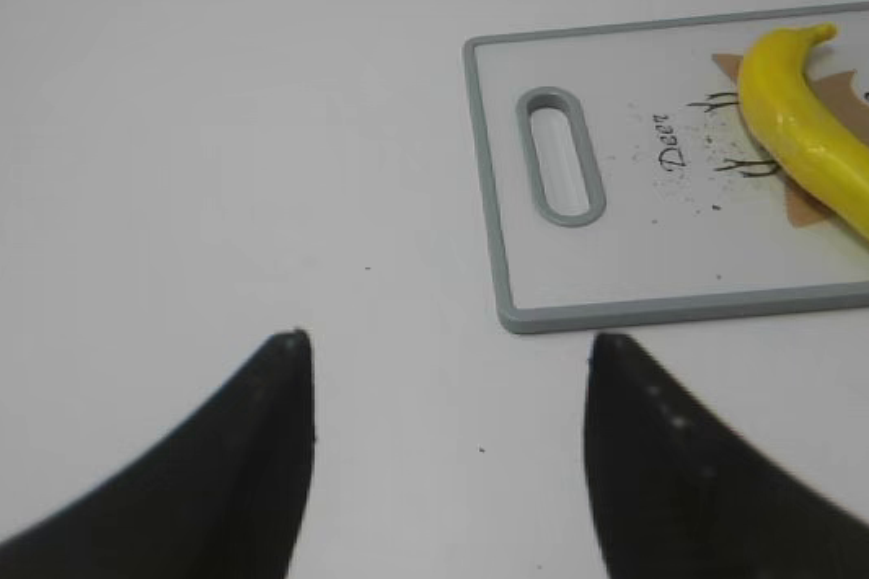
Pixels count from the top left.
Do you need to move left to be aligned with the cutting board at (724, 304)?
No.
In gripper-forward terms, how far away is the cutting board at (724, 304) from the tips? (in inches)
9.8 in.
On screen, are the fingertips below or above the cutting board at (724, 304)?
Below.
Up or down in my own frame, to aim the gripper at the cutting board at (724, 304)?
Down.
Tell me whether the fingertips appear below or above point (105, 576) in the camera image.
Above.
